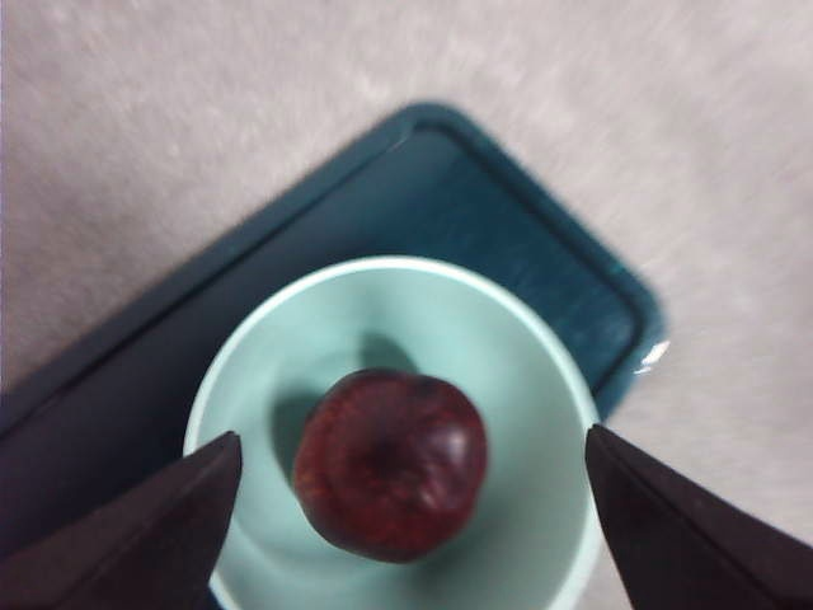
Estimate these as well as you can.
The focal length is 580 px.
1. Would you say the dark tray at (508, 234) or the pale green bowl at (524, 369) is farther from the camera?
the dark tray
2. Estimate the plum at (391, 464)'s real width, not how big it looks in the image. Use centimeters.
about 6.2cm
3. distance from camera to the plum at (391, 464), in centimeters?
about 17.5cm
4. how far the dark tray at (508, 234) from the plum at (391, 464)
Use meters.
about 0.138m
